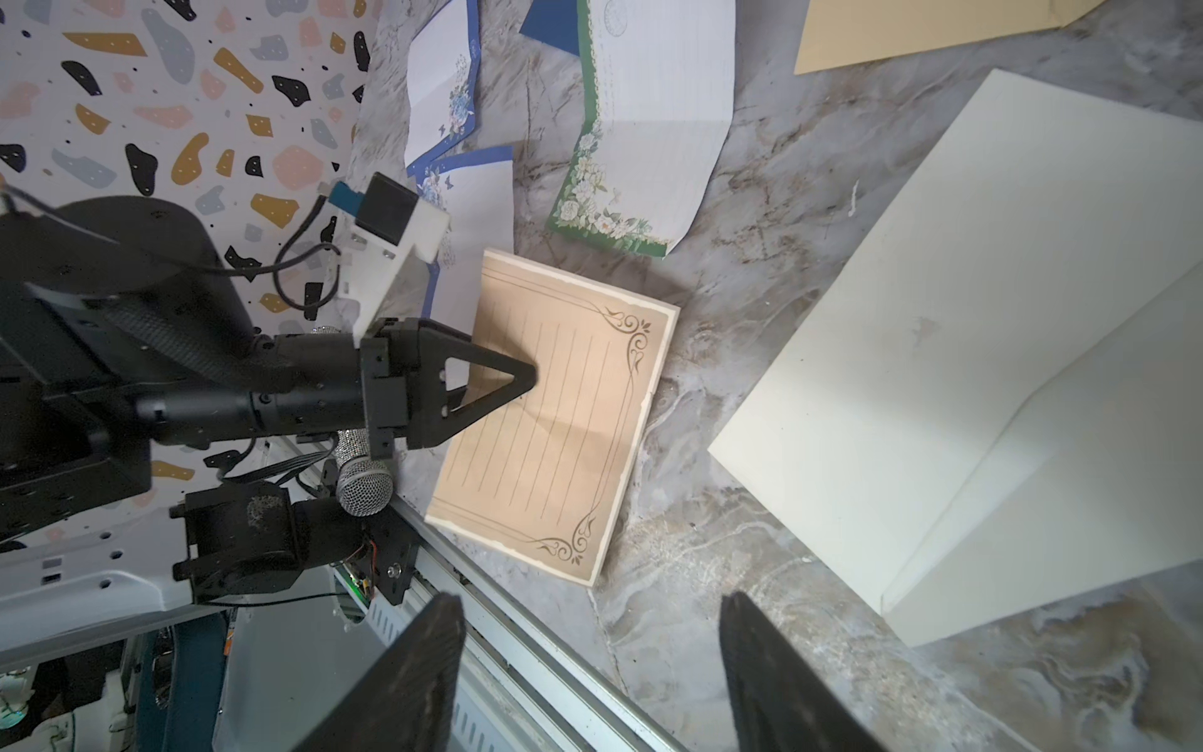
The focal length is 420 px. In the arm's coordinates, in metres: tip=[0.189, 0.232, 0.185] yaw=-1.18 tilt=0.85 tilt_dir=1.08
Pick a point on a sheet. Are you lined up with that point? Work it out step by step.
Sheet: pixel (536, 471)
Where the gripper would land if lowered vertically: (777, 516)
Offset right in the image ≈ -0.147 m
Offset up in the image ≈ 0.017 m
Image right, in the arm's axes = (cos(yaw), sin(yaw)) = (cos(-1.18), sin(-1.18)) = (0.381, -0.925)
Image up, in the arm's axes = (-sin(yaw), cos(yaw)) = (0.925, 0.381)
Move = offset right × image right + offset up × image up = -0.147 × (0.381, -0.925) + 0.017 × (0.925, 0.381) = (-0.040, 0.142) m
New position = tip + move = (0.189, 0.232) + (-0.040, 0.142) = (0.149, 0.374) m
Length of the move = √((-0.040)² + 0.142²) = 0.148 m
Lined up (within 0.02 m)? 0.148 ≥ 0.02, so no
